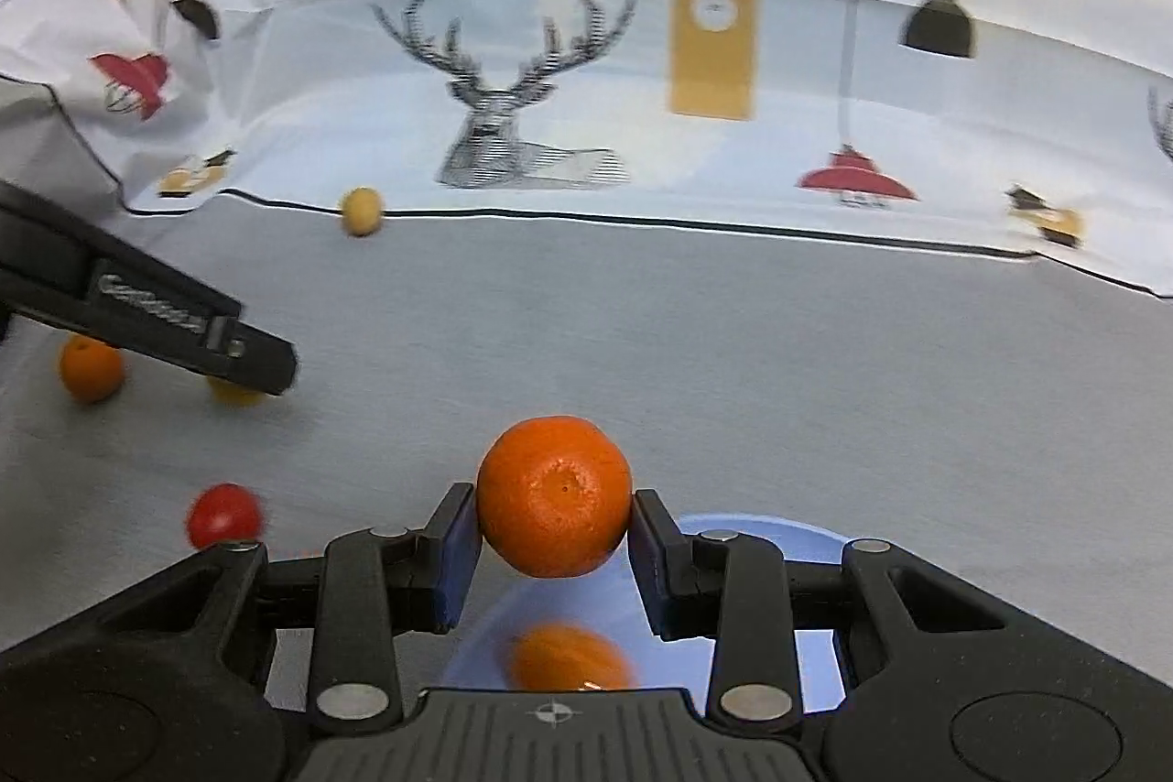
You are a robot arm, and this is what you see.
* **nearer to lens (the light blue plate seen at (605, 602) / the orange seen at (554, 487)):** The orange.
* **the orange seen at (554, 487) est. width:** 3cm.
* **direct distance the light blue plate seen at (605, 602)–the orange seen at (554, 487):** 12cm.
